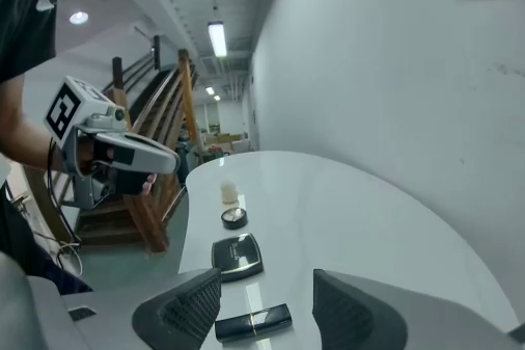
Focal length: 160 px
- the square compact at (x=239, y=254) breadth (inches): 3
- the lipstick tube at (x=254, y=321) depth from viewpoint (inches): 5
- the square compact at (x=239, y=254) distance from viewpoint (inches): 8
